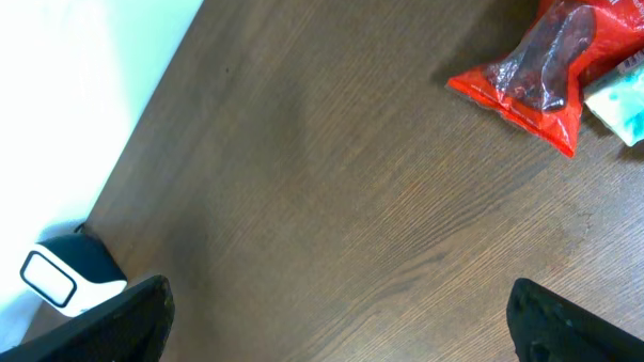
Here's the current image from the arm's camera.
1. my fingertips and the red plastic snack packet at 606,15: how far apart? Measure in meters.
approximately 0.259 m
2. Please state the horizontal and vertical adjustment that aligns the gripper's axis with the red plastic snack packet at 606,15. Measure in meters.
0.175 m right; 0.069 m up
